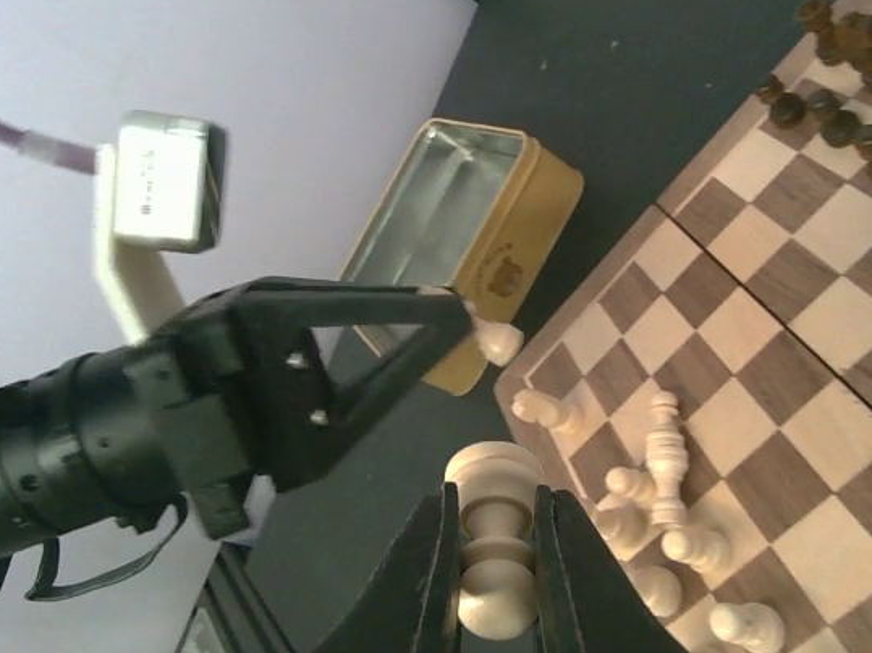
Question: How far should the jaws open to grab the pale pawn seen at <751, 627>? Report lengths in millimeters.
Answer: Best guess: 15 millimeters.

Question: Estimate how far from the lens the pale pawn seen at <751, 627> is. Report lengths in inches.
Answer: It's about 8.0 inches away.

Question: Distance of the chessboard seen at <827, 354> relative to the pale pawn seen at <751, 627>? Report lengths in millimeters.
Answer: Best guess: 101 millimeters.

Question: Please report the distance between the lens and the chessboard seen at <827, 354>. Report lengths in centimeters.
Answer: About 23.6 centimeters.

